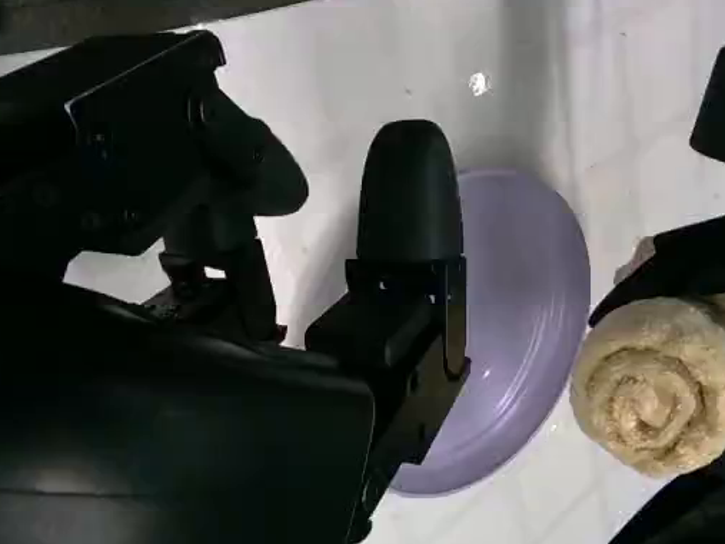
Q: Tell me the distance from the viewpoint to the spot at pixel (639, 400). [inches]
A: 7.5 inches
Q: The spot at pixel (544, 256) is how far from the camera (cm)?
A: 38.1 centimetres
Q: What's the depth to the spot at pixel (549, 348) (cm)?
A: 40.1 centimetres
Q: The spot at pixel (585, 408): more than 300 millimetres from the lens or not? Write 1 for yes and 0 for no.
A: 0
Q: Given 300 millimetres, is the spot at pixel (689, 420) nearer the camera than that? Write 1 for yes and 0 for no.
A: 1
